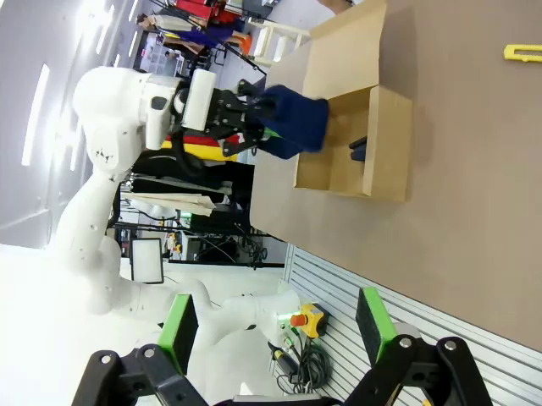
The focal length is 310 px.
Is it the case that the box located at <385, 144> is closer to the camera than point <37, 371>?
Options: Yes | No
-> Yes
